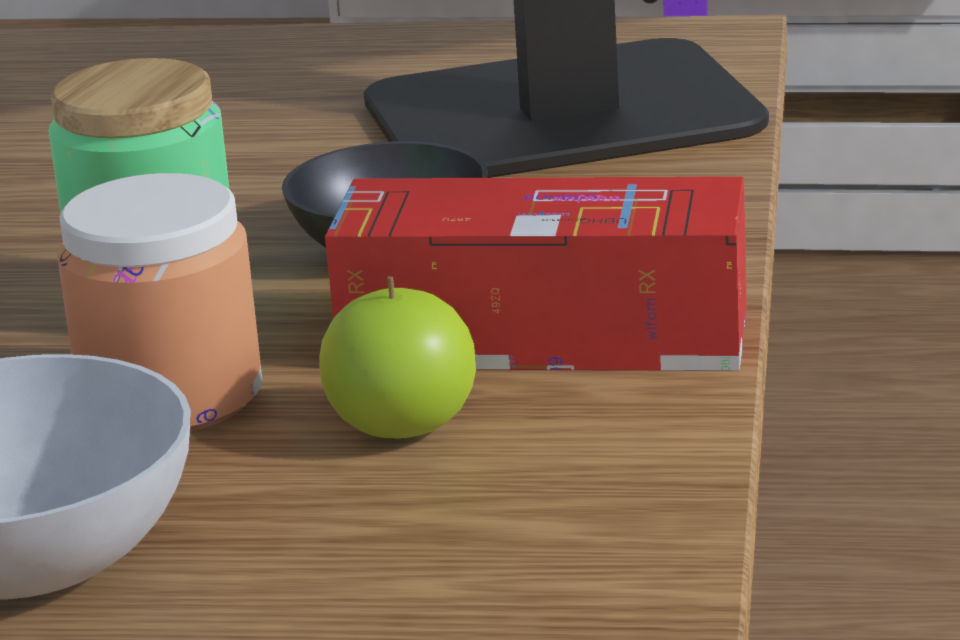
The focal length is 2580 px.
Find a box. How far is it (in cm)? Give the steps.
Pixel: (559, 265)
Edges: (329, 275), (745, 273)
Apparent size = √((745 − 329)² + (275 − 273)²) = 416 px
Real size ≈ 20.0 cm
Depth = focal length × real size ÷ apparent size = 2580 × 20.0 ÷ 416 = 124.0 cm
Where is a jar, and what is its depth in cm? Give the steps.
Pixel: (164, 286)
Edges: (66, 314), (252, 293)
Apparent size = √((252 − 66)² + (314 − 293)²) = 187 px
Real size ≈ 8.7 cm
Depth = focal length × real size ÷ apparent size = 2580 × 8.7 ÷ 187 = 120.0 cm
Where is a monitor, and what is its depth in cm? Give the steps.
Pixel: (570, 96)
Edges: (367, 109), (710, 56)
Apparent size = √((710 − 367)² + (109 − 56)²) = 347 px
Real size ≈ 22.0 cm
Depth = focal length × real size ÷ apparent size = 2580 × 22.0 ÷ 347 = 163.6 cm
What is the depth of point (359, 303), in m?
1.18
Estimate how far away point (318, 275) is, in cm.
137.1
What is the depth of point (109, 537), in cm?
105.0
